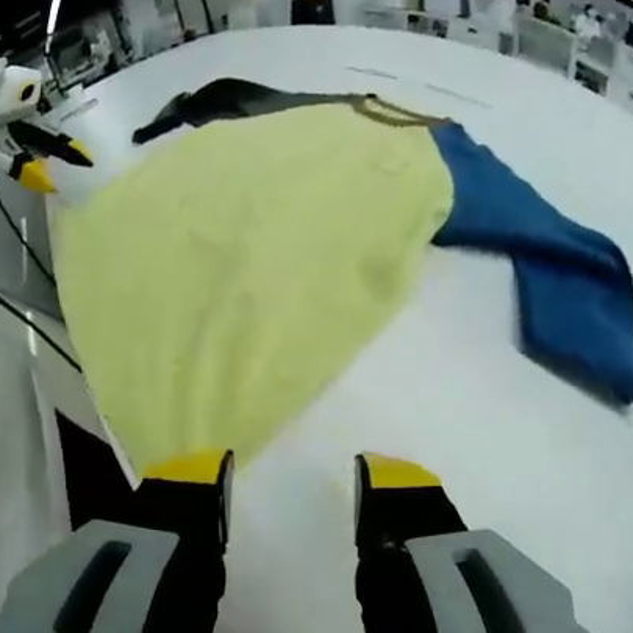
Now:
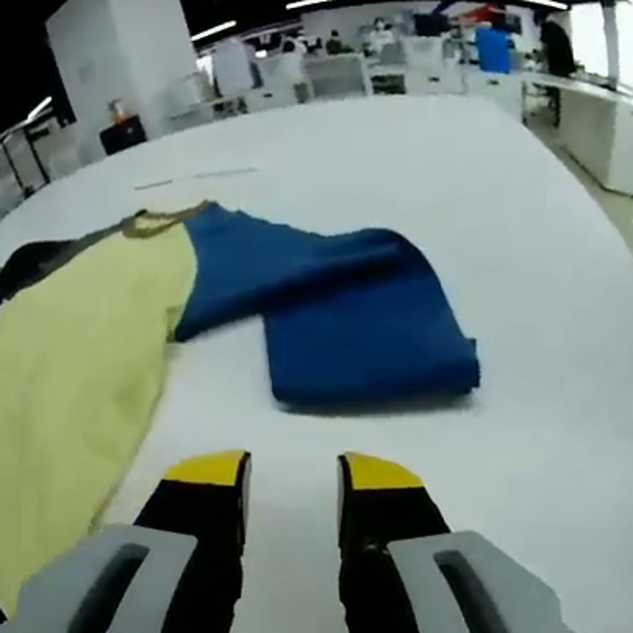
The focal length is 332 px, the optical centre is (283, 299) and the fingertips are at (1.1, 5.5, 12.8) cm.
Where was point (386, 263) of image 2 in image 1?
[609, 271]
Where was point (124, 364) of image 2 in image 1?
[374, 241]
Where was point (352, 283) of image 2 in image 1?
[583, 272]
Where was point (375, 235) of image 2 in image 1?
[606, 243]
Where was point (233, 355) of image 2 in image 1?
[482, 283]
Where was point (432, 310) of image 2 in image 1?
[629, 329]
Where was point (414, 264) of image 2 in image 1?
[624, 285]
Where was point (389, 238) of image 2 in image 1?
[614, 252]
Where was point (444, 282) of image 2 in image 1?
out of view
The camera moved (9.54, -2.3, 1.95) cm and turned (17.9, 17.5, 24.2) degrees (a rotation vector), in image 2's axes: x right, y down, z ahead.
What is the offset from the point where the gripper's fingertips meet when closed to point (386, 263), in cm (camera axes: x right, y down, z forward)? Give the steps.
Match in image 1: (609, 271)
Lens distortion: too large to triangulate
Estimated depth ~ 20.9 cm
Right of the camera ~ 6.8 cm
Down from the camera ~ -2.4 cm
From the fingertips = (right, down, depth) - fingertips = (6.8, -2.4, 20.9) - (1.1, 5.5, 12.8) = (5.7, -7.9, 8.1) cm
Between the fingers? no
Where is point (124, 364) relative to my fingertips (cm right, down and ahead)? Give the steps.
Match in image 1: (374, 241)
Lens distortion: too large to triangulate
Estimated depth ~ 20.3 cm
Right of the camera ~ -10.7 cm
Down from the camera ~ 4.4 cm
From the fingertips = (right, down, depth) - fingertips = (-10.7, 4.4, 20.3) - (1.1, 5.5, 12.8) = (-11.8, -1.1, 7.5) cm
Between the fingers? no
